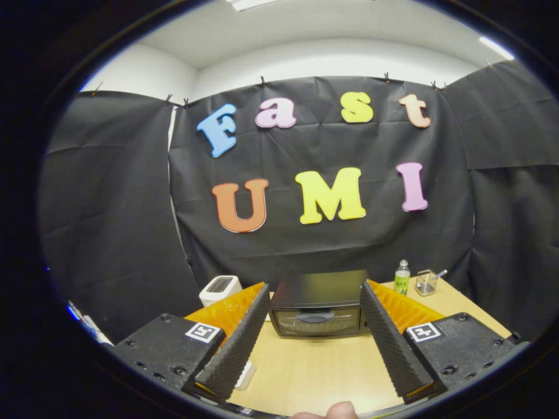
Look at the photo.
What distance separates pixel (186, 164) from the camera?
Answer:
41.7 inches
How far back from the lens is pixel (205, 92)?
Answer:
43.5 inches
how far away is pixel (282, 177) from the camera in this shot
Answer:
39.3 inches
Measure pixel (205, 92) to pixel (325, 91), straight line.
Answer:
34.9 inches
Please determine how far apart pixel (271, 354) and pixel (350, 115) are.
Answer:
52.7 inches
